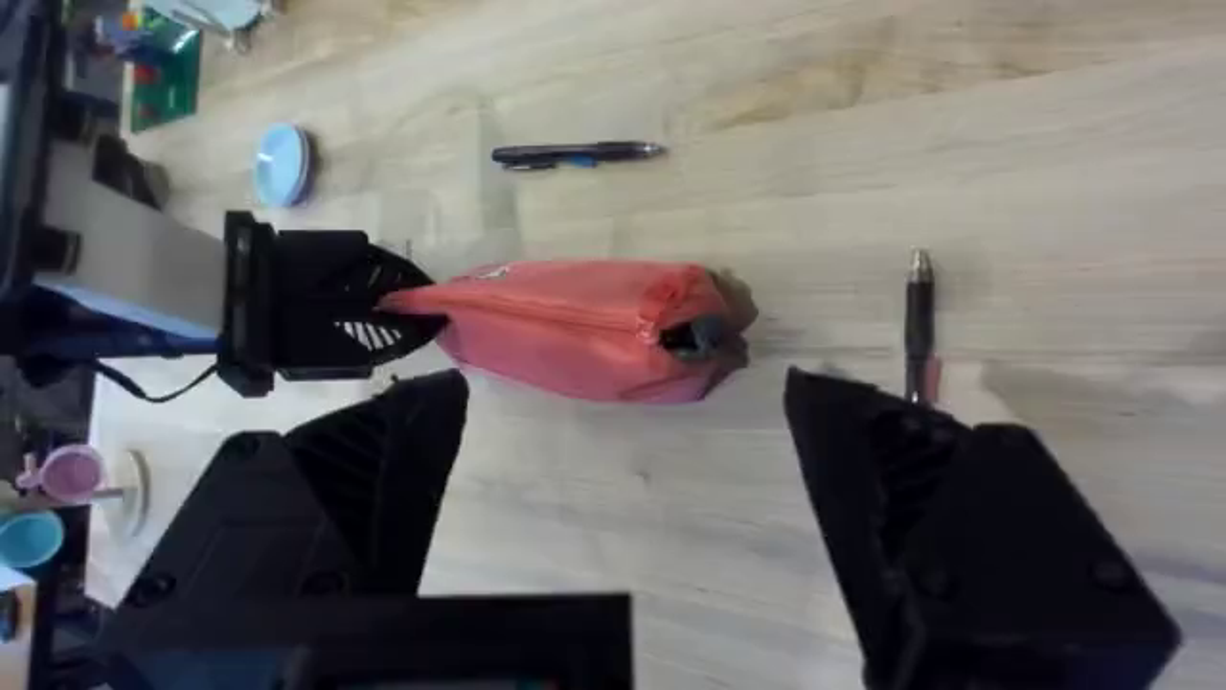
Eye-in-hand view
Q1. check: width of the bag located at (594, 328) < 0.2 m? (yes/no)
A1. yes

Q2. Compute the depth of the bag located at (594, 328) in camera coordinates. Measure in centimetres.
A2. 36.7 cm

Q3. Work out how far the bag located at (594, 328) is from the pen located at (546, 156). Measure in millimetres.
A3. 177 mm

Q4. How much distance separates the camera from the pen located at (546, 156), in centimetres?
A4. 49.0 cm

